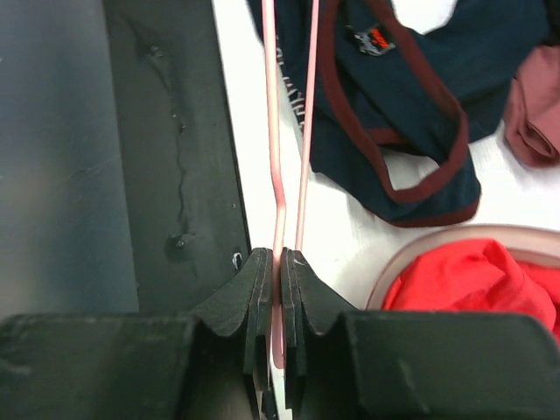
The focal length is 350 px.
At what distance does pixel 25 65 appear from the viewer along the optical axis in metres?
0.422

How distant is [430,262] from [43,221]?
0.420 meters

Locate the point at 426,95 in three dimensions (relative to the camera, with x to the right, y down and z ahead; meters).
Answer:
(0.140, -0.107, 0.324)

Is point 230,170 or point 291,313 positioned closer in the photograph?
point 291,313

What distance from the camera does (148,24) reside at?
16.73 inches

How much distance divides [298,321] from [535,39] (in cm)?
43.8

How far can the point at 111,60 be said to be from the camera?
421mm

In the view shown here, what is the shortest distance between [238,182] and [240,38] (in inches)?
7.05

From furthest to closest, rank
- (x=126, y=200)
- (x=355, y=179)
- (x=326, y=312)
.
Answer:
(x=126, y=200), (x=355, y=179), (x=326, y=312)

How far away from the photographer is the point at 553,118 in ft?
1.135

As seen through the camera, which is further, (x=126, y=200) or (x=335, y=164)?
(x=126, y=200)

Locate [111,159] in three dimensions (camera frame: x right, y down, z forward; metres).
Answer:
(-0.198, -0.058, 0.408)

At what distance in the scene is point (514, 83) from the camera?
15.28 inches

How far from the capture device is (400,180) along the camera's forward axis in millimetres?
399

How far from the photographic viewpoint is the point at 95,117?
1.357 feet

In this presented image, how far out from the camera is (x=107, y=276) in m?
0.393

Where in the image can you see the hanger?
[275, 131]

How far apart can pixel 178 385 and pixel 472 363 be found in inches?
1.03
